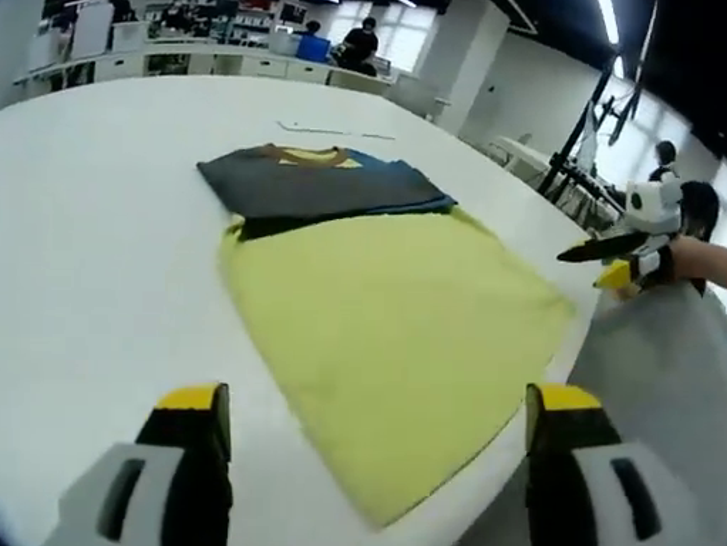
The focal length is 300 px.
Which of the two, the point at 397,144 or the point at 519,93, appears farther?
the point at 519,93

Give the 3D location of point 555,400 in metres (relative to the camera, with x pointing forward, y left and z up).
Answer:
(0.082, -0.066, -0.045)

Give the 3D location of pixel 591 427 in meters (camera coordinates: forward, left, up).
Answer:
(0.064, -0.070, -0.049)

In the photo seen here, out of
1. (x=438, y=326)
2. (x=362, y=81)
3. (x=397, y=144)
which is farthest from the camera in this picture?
(x=362, y=81)

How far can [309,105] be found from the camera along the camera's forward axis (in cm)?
68.2

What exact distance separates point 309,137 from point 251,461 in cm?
50.5

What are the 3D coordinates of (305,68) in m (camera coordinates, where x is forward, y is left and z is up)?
(2.043, 0.503, 1.688)

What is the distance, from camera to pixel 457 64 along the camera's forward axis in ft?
10.969

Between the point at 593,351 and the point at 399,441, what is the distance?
29.3 cm

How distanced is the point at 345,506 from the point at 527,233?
51.1 centimetres

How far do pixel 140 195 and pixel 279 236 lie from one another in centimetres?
17.1

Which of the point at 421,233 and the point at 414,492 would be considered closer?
the point at 414,492

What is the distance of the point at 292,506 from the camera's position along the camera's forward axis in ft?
0.371

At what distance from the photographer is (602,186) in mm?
727

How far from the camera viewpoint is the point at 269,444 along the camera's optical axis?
0.447 ft

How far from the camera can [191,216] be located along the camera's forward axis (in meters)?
0.250

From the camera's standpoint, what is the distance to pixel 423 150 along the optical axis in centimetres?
66.0

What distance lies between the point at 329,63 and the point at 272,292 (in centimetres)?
274.0

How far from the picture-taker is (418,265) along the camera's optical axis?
299 millimetres

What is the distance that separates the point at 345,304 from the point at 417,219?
7.40 inches

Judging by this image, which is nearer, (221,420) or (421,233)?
(221,420)

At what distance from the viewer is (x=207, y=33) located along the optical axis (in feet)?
11.871

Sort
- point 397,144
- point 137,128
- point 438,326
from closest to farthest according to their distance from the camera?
point 438,326
point 137,128
point 397,144
